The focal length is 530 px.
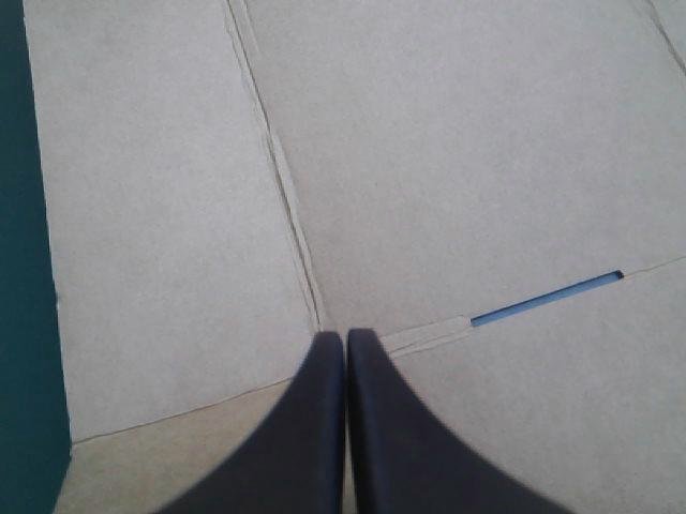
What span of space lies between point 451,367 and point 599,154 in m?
0.10

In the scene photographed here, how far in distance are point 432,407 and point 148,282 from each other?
0.423ft

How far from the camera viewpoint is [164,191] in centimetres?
24.3

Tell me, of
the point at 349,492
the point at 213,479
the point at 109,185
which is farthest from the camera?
the point at 109,185

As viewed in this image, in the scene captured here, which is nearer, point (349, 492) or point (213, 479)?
point (213, 479)

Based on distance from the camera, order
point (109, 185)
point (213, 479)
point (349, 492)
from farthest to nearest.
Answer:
1. point (109, 185)
2. point (349, 492)
3. point (213, 479)

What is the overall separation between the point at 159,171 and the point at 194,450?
12.2 centimetres

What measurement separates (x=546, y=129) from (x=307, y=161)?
101mm

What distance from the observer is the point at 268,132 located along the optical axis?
0.24m

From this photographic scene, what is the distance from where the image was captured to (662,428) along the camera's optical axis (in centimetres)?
18.1

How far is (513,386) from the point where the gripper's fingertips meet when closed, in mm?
100

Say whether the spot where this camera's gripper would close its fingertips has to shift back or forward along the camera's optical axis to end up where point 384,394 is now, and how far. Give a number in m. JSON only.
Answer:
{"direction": "back", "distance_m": 0.032}

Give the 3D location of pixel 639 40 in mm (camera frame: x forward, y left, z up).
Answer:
(223, -125, 80)

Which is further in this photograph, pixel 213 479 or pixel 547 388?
pixel 547 388

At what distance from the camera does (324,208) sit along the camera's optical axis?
227 mm

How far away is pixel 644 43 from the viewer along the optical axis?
0.22 m

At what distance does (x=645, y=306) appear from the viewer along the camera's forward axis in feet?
0.64

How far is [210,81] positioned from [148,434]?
0.16m

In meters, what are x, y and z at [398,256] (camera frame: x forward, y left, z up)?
(0.215, -0.024, -0.011)

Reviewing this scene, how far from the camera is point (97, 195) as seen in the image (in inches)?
9.78

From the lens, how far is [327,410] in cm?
8.3

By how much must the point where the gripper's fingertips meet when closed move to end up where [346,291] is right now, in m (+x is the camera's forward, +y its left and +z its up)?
(0.094, -0.002, 0.007)

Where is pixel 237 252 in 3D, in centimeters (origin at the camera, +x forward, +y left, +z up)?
(22.7, 4.3, -0.9)

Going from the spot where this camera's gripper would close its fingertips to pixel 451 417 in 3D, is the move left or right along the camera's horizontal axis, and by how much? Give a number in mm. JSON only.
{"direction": "right", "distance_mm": 40}

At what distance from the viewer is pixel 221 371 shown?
0.21 meters

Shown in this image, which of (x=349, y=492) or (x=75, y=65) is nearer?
(x=349, y=492)
